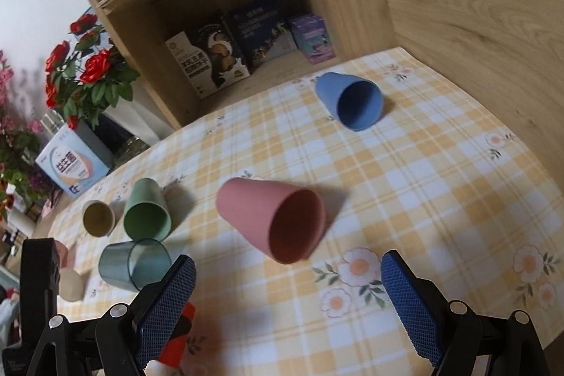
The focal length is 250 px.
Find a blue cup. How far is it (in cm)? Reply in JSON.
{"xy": [352, 99], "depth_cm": 35.4}
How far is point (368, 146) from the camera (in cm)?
30.7
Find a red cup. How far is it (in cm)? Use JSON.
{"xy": [293, 208], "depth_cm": 25.9}
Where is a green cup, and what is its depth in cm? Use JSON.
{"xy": [148, 219], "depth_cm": 35.2}
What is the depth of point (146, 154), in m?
0.56
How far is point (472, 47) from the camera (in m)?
0.24
